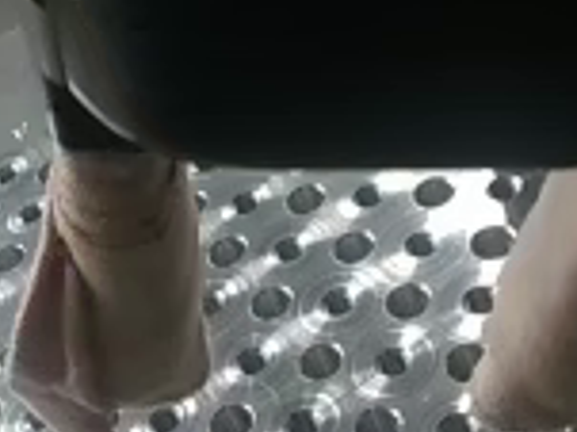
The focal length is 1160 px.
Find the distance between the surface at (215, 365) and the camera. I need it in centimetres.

Depth: 22.1 cm.

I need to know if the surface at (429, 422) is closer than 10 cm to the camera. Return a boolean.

false

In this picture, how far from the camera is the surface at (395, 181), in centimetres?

24.0 cm from the camera.

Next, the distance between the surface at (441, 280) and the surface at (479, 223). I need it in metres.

I'd say 0.015 m.

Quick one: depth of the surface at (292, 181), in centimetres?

Maybe 25.0 cm.

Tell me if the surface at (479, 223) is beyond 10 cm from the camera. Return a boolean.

true

